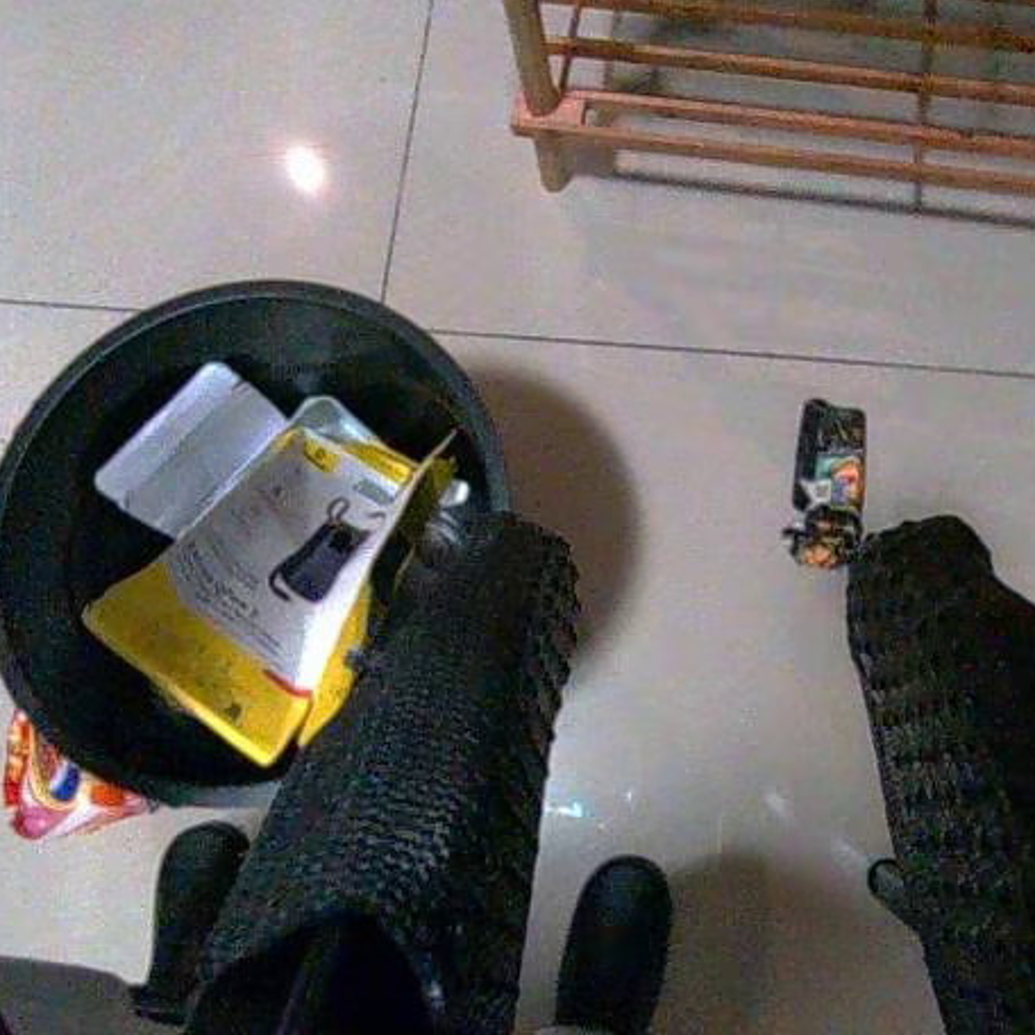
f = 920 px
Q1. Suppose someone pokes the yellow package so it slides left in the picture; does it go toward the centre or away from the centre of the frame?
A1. Away from the centre

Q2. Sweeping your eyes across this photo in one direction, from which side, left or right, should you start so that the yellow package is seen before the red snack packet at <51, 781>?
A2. Right

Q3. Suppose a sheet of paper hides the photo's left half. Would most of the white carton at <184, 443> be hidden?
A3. Yes

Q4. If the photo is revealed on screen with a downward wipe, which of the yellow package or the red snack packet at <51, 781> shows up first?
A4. The yellow package

